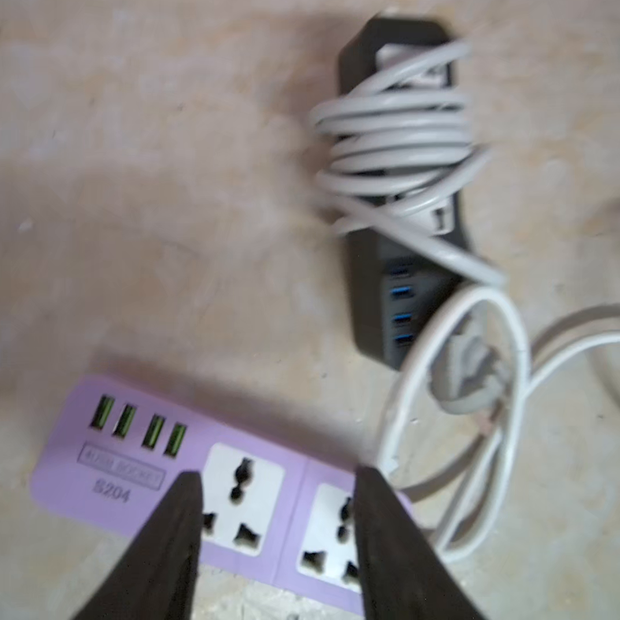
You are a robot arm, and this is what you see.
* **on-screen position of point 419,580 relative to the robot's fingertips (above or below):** Below.
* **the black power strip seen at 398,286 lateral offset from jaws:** Right by 6 centimeters.
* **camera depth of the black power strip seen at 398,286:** 19 centimeters.
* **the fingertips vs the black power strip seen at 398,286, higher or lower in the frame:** Lower.
